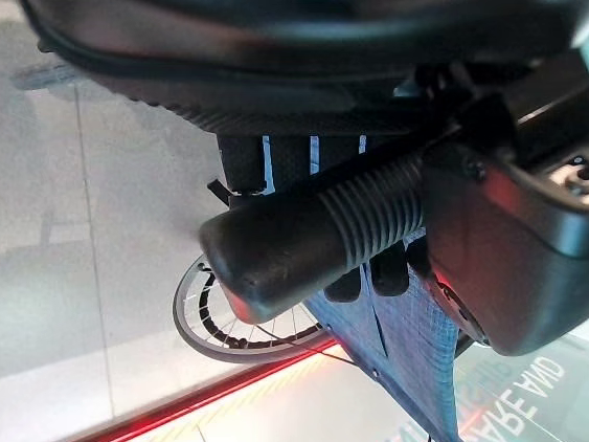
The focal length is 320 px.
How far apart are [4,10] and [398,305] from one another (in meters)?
0.743

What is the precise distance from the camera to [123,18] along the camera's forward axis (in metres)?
0.045

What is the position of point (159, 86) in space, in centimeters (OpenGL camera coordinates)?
(-2.2, 2.2, -5.5)

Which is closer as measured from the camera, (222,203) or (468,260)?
(468,260)

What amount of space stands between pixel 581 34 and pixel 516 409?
150.8cm

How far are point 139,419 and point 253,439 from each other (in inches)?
13.44

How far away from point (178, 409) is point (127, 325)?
1.161 ft

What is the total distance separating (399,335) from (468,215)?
0.151m

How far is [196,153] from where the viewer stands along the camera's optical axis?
81.0cm

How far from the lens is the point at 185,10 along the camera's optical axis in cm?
4.4

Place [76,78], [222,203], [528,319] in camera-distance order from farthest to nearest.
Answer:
[222,203]
[76,78]
[528,319]

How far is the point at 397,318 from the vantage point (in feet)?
0.590

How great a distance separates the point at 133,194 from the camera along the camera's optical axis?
2.505 ft

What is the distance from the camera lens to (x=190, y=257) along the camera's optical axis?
88.7 centimetres

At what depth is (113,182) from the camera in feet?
2.409

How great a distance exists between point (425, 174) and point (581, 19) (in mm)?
32

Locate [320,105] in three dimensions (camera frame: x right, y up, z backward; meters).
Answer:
(0.005, 0.022, -0.062)

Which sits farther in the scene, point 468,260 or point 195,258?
point 195,258

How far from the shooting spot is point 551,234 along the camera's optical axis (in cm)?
4.4

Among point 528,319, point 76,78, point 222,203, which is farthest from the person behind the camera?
point 222,203

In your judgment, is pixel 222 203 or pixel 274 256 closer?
pixel 274 256

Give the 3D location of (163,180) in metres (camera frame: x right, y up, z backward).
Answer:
(-0.309, 0.096, -0.790)

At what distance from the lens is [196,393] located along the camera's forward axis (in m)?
1.036
